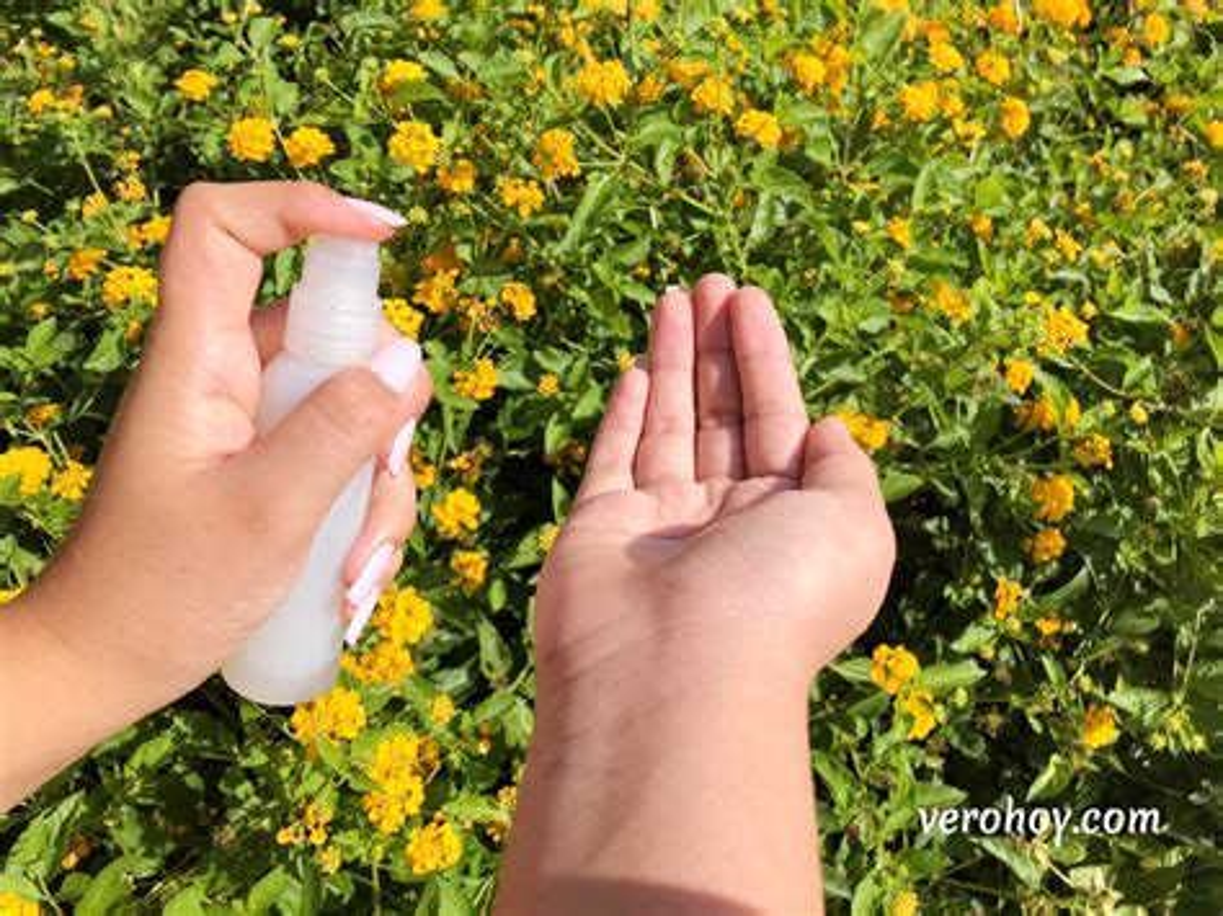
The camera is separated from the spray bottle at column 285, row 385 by 20.2 inches.
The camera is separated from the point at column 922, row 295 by 28.8 inches.
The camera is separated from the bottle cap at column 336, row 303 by 19.3 inches.
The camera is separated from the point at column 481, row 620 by 27.0 inches.
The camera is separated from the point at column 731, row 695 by 19.9 inches.
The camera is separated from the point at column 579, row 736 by 20.1 inches.
